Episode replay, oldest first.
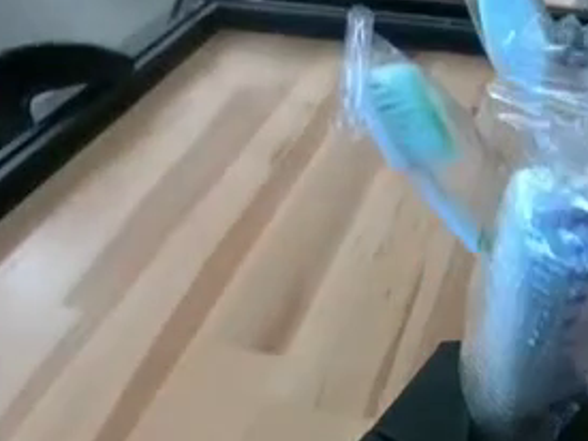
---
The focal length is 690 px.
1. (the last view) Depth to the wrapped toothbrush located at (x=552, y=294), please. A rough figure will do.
It's about 7 centimeters away.
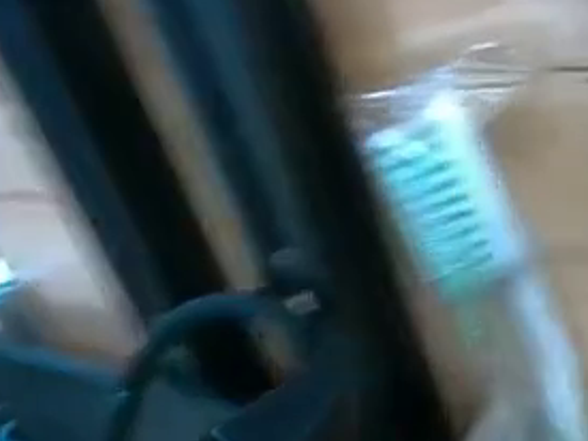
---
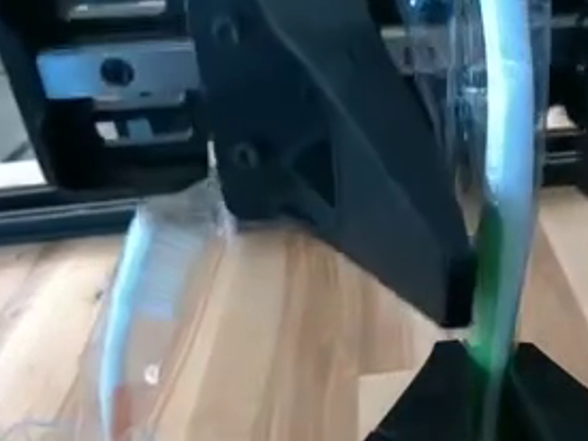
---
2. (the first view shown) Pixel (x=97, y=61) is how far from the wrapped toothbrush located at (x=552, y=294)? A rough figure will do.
It's about 47 centimeters.
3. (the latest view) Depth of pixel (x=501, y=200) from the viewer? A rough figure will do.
9 centimeters from the camera.
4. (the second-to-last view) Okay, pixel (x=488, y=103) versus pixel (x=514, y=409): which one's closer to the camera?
Closer: pixel (x=488, y=103)
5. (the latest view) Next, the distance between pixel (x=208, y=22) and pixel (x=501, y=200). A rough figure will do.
I get 7 centimeters.
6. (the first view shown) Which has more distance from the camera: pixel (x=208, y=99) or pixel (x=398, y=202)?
Pixel (x=208, y=99) is deeper.
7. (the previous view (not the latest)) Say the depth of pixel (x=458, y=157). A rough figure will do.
It's roughly 12 centimeters from the lens.
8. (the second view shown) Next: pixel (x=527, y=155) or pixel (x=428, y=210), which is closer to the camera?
Pixel (x=527, y=155) is closer.
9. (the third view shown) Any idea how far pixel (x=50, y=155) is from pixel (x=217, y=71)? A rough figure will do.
approx 5 centimeters
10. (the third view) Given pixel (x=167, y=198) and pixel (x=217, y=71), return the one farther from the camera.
My answer is pixel (x=167, y=198).
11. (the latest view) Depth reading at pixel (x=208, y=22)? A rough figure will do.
About 13 centimeters.
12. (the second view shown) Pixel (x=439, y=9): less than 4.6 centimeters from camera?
No.
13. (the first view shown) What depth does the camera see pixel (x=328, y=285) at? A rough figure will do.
Looks like 35 centimeters.
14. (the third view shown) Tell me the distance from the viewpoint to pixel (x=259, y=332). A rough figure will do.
Looks like 43 centimeters.
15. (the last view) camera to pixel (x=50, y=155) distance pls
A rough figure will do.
I'd say 16 centimeters.
